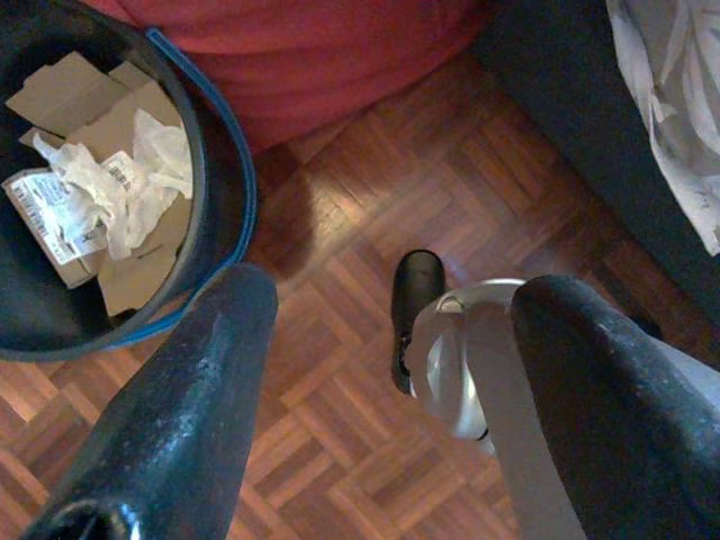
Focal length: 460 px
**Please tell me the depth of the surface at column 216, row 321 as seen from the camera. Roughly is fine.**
I'd say 3 inches.

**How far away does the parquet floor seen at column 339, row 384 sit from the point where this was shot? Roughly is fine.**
Its depth is about 25 inches.

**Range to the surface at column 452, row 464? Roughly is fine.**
Close to 25 inches.

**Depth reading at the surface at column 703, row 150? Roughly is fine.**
14 inches, roughly.

